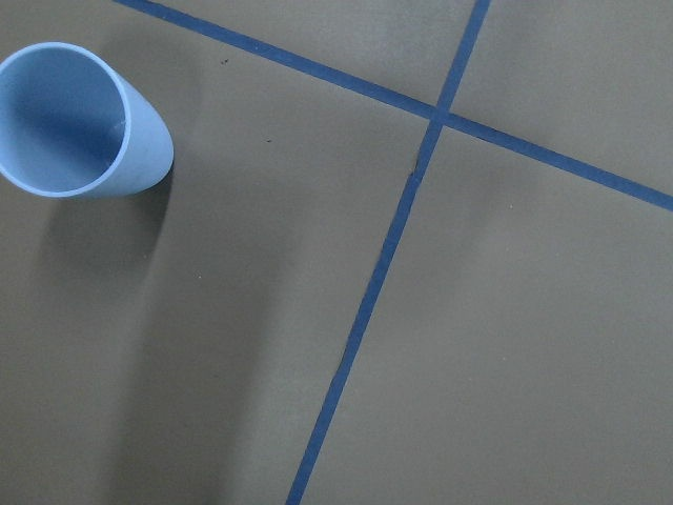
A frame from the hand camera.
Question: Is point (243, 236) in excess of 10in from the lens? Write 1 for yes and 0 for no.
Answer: 1

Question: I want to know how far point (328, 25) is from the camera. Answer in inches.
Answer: Approx. 13.8in.

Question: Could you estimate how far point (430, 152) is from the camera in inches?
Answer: Approx. 13.9in.

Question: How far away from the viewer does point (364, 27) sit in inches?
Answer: Approx. 13.8in.

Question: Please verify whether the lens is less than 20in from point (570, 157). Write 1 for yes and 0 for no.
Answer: 1

